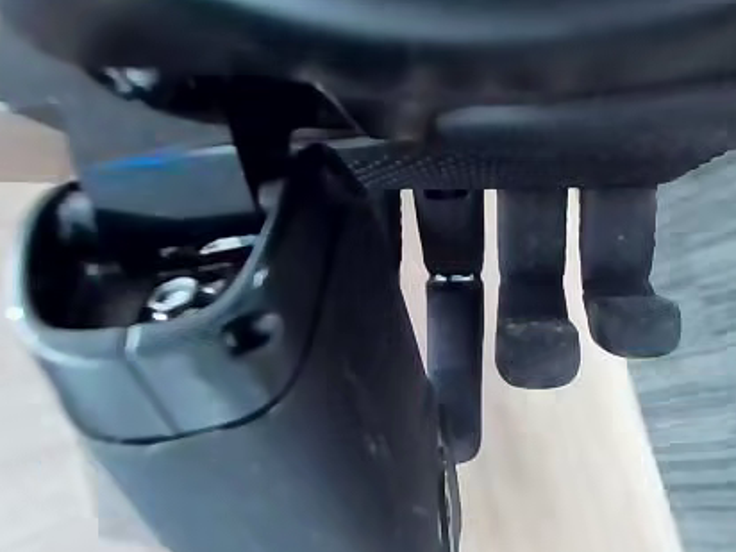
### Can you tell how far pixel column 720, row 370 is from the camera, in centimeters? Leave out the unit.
59.1

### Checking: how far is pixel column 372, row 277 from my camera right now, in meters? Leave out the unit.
0.065

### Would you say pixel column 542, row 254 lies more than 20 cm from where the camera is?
nope

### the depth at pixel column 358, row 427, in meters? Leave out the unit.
0.060

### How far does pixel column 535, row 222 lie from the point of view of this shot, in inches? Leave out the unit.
5.0

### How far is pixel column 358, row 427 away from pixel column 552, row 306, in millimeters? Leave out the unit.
87

